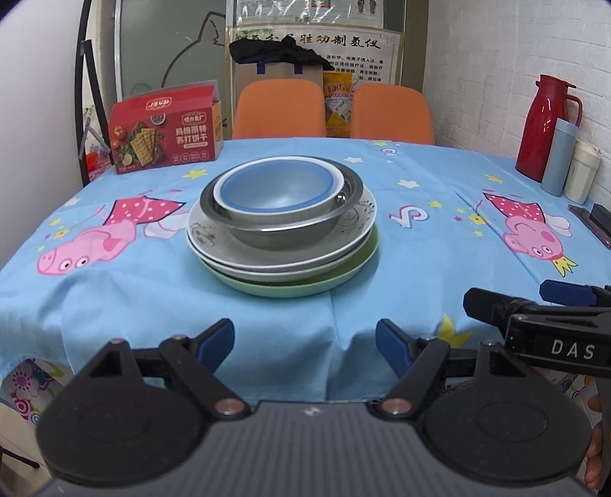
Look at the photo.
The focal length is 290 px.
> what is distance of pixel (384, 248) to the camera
Along the camera's viewing axis, pixel (384, 248) is 0.280 meters out.
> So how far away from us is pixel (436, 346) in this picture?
The range from the camera to pixel (436, 346) is 0.092 meters.
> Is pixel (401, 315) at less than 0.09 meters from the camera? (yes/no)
no
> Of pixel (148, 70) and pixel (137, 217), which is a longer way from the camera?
Given pixel (148, 70) and pixel (137, 217), the farther one from the lens is pixel (148, 70).
